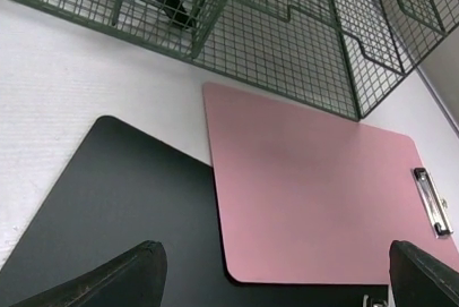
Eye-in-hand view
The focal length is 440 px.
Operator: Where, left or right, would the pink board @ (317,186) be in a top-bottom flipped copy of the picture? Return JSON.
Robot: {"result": "right"}
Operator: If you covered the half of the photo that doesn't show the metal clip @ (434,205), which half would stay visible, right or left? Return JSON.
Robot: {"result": "right"}
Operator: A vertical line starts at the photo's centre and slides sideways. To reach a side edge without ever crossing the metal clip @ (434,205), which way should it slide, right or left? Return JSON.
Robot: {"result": "left"}
